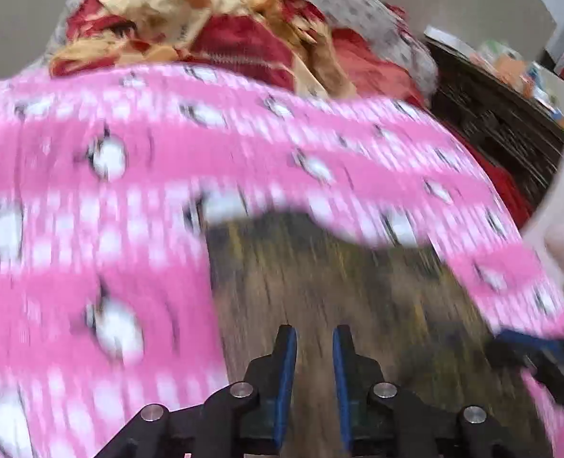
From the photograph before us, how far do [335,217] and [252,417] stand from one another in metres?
0.20

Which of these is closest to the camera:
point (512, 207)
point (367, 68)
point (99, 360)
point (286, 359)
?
point (286, 359)

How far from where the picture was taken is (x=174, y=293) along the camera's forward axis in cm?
18.1

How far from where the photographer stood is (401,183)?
331 millimetres

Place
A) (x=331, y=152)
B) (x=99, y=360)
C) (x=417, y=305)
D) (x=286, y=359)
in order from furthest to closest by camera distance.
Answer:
(x=331, y=152), (x=417, y=305), (x=99, y=360), (x=286, y=359)

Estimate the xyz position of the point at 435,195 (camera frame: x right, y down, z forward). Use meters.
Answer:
(0.197, -0.048, 0.343)

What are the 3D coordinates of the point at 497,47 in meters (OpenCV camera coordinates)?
(1.114, -1.049, 1.044)

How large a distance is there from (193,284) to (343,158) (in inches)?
8.27

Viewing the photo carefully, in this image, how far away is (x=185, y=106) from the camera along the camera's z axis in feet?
0.92

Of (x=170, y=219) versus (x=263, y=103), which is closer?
(x=170, y=219)

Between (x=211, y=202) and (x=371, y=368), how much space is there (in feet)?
0.57

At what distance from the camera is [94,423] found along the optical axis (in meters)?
0.11

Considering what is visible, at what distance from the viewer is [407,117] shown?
47.6 cm

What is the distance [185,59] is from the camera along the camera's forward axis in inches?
15.24

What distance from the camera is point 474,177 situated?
0.42 m

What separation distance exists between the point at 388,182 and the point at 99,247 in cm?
29.4

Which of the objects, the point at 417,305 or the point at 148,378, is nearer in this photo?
the point at 148,378

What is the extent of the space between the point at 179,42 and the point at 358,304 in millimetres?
631

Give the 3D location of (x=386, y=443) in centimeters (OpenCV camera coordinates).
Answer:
(2.7, 5.8, 6.0)

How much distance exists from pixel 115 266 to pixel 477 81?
1327 millimetres

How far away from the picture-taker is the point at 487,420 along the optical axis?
5.2cm

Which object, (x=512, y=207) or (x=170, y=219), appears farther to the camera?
(x=512, y=207)

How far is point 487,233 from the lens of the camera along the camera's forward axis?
1.082ft
